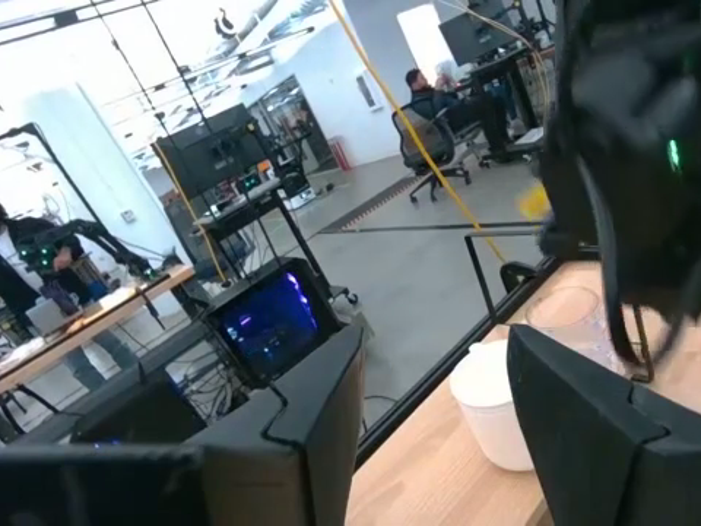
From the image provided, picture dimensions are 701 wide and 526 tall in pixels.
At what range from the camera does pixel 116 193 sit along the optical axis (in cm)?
364.8

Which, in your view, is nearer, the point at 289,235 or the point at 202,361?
the point at 202,361

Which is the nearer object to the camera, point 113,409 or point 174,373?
point 113,409

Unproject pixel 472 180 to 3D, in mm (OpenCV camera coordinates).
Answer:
(1262, -850, 4785)

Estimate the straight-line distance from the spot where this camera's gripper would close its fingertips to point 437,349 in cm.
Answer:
232.5

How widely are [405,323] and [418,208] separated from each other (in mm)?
2199

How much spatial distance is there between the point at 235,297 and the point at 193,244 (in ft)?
3.673

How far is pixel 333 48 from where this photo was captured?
546.1cm

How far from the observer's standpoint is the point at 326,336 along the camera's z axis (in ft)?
8.418

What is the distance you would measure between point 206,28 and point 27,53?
1855 millimetres

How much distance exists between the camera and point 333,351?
9.0cm

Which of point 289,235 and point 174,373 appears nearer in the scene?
point 174,373

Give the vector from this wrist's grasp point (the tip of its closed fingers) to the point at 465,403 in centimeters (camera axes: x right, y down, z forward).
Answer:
(7.6, 9.8, 28.1)

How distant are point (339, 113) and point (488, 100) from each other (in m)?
1.832

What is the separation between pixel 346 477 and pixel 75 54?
4.140m

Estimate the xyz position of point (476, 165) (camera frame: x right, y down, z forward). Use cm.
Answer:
(138.0, -105.7, 504.9)

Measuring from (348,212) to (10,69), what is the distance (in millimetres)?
3084

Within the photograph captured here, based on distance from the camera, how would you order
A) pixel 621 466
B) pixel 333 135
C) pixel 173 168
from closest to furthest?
1. pixel 621 466
2. pixel 173 168
3. pixel 333 135

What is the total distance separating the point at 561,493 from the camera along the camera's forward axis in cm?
7.7

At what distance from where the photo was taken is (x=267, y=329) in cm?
242.3

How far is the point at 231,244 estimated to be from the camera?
3171 millimetres

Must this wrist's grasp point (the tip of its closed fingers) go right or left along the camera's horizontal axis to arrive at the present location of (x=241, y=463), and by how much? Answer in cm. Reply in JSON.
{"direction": "left", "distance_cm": 3.0}

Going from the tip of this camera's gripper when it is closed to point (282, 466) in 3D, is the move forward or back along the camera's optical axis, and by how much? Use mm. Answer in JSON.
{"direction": "back", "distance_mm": 55}

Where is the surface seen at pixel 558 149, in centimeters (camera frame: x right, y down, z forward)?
(9.8, -5.4, 21.5)

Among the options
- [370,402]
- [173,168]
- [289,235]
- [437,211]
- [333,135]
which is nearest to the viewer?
[370,402]

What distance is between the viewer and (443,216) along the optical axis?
4157mm

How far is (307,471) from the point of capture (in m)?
0.062
